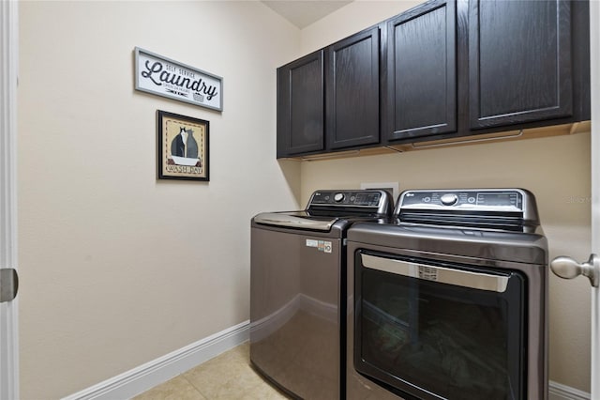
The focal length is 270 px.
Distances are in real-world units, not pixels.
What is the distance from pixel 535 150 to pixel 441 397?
1.30 meters

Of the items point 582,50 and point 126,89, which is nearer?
point 582,50

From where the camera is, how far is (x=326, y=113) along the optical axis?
193cm

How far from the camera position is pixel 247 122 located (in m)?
2.05

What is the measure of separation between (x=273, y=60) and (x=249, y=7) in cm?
40

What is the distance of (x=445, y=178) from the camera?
5.68 feet

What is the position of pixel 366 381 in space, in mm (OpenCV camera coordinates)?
(288, 789, 1182)

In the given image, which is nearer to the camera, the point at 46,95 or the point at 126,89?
the point at 46,95

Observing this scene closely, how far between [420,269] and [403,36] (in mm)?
1321

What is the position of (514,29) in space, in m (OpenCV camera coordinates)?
(0.97, -0.77, 1.22)

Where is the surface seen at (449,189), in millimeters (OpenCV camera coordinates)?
(870, -63, 1581)

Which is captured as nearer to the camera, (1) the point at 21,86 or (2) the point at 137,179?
(1) the point at 21,86

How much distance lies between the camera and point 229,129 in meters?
1.93

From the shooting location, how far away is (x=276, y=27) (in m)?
2.28

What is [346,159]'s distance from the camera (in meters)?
2.22

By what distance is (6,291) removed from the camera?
54 cm

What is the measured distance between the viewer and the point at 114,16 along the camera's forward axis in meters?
1.39

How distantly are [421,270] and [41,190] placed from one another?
1.64 metres

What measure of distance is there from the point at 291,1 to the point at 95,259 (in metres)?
2.24

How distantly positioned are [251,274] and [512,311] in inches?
50.3

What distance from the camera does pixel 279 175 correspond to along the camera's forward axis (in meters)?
2.32
